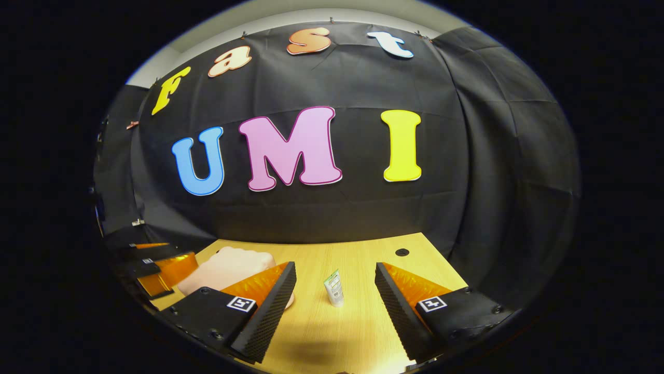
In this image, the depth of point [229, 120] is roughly 19.9 inches.
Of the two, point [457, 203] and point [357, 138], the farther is point [457, 203].
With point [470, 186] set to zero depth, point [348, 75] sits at -5.0 inches.
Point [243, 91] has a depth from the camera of 18.7 inches.
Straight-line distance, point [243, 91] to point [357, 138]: 19.9 inches.
